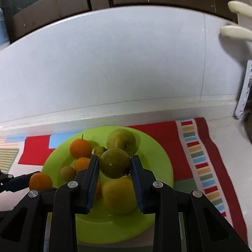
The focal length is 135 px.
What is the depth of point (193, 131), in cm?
24.2
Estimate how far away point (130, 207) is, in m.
0.13
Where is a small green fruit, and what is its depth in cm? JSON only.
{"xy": [115, 163], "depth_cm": 10.9}
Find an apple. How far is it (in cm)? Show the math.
Pixel: (121, 140)
Opposite edges: (108, 136), (137, 145)
Size in the image = √((137 − 108)² + (145 − 136)²) = 30 px
Physical size ≈ 5.1 cm
Depth = focal length × physical size / size in the image = 135 × 5.1 / 30 = 22.9 cm
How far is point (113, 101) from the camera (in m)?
0.27
